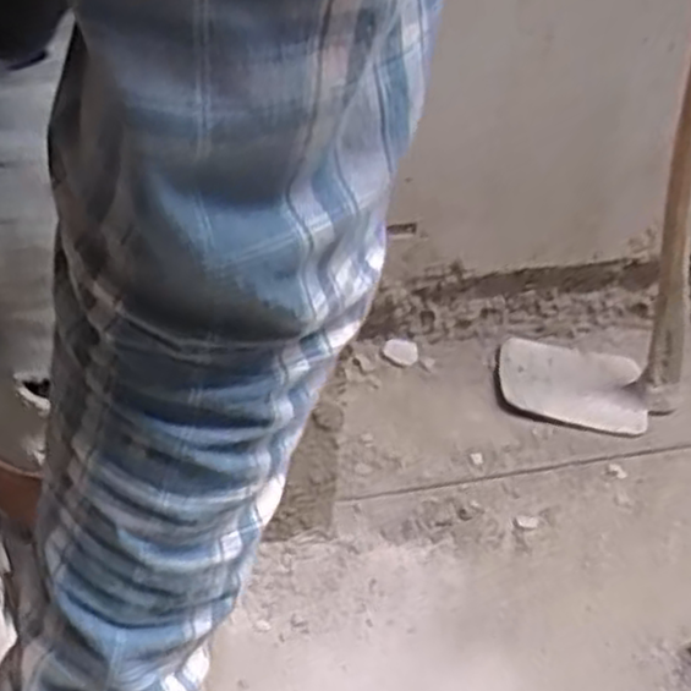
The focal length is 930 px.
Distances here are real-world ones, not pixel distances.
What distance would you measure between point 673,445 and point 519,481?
0.283 meters

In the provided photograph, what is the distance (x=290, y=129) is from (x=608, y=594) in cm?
106.0

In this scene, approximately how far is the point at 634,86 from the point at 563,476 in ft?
1.688

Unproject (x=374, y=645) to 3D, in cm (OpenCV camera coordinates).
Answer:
(3.5, 35.6, 107.2)

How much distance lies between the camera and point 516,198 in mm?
1383

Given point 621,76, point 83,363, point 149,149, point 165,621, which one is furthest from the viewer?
point 621,76

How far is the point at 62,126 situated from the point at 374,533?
977 millimetres

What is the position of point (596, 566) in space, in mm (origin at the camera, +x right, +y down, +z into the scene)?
(326, 289, 1195)

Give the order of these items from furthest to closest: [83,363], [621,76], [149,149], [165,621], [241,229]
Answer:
[621,76] → [165,621] → [83,363] → [241,229] → [149,149]

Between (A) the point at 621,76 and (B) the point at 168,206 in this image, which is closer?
(B) the point at 168,206

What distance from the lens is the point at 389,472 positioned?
4.230 ft

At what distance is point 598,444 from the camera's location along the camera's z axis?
1370 mm

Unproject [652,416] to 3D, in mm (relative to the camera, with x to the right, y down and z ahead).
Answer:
(469, 112, 1437)

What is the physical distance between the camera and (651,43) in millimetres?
1173

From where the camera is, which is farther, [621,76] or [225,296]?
[621,76]

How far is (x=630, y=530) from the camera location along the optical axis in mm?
1263

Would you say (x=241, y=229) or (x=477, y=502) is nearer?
(x=241, y=229)

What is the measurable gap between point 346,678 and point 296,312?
2.820 feet

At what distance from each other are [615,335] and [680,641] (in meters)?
0.585

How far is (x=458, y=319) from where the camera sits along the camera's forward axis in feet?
4.792

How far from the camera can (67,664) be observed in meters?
0.348

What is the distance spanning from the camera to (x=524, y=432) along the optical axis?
4.517 ft

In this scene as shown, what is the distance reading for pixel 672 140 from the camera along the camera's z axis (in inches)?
47.31
